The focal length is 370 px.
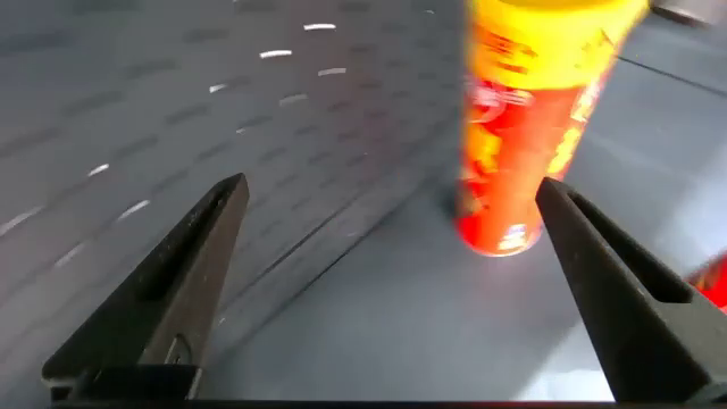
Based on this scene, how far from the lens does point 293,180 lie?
24.4 centimetres

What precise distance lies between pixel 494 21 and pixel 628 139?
278 millimetres

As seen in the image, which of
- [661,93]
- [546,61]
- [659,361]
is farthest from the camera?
[661,93]

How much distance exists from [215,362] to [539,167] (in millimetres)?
256

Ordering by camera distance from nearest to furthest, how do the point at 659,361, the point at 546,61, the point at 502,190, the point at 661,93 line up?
the point at 659,361
the point at 546,61
the point at 502,190
the point at 661,93

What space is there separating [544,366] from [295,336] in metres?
0.175

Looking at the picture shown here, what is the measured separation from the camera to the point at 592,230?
0.321ft

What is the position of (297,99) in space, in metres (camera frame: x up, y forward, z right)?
(0.062, 0.208, -0.037)

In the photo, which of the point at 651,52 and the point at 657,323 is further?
the point at 651,52

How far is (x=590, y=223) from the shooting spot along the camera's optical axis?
10.0cm

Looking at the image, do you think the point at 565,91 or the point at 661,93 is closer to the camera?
the point at 565,91

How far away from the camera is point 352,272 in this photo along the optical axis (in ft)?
0.992

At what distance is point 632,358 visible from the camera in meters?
0.081

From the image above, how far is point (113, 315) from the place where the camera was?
73mm

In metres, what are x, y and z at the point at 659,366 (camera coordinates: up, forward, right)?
(-0.031, 0.073, 0.059)

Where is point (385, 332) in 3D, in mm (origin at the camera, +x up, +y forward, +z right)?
(-90, 273, 16)

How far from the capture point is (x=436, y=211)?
327mm

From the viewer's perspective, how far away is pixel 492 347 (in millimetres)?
257

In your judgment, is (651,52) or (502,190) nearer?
(502,190)

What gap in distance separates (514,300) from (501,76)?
0.170 meters

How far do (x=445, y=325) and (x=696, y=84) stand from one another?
14.72 inches

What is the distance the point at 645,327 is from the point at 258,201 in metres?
0.203

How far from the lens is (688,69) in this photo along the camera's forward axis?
0.396 meters
